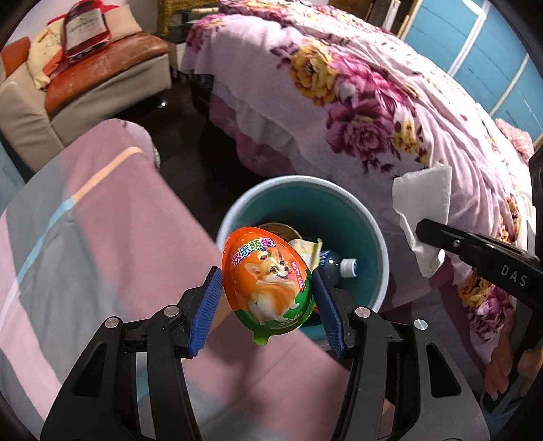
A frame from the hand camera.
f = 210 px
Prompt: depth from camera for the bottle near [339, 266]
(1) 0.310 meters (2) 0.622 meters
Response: (1) 0.310 meters

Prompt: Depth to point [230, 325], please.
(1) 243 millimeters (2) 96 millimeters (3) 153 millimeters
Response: (3) 153 millimeters

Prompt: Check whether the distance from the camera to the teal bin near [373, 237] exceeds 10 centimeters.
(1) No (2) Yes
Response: (2) Yes

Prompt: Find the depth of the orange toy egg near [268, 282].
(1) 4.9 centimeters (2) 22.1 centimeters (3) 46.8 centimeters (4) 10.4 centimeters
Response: (4) 10.4 centimeters

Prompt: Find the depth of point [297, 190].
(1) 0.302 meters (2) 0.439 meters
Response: (1) 0.302 meters

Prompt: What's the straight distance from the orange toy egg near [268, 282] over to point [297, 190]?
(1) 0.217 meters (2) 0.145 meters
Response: (1) 0.217 meters

